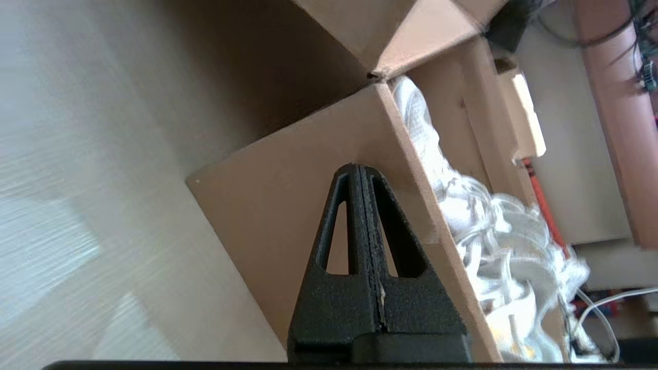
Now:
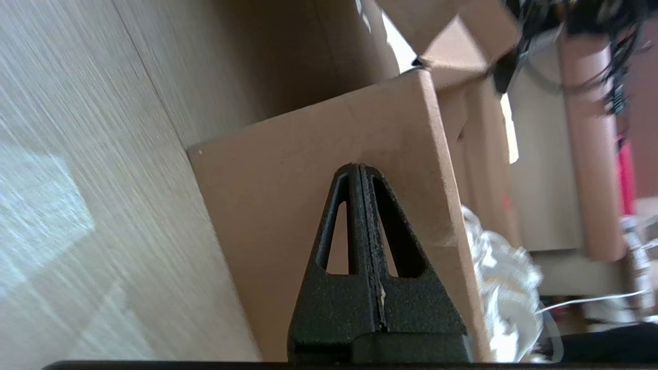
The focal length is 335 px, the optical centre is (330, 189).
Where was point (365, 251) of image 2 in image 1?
on the gripper
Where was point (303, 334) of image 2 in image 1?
on the gripper
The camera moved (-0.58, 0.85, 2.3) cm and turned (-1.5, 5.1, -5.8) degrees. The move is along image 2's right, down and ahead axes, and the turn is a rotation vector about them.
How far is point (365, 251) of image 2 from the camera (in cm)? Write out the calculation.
Same point in image 1: it moves with the camera, so can't triangulate
Depth ≈ 8.9 cm
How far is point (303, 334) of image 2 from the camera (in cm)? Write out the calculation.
Same point in image 1: it moves with the camera, so can't triangulate
Depth ≈ 6.9 cm
